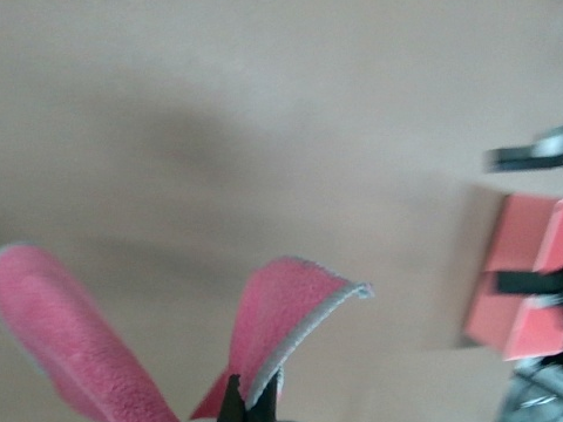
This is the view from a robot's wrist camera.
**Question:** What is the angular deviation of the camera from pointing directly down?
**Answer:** 36 degrees.

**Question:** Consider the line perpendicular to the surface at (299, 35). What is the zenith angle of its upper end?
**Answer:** 0 degrees.

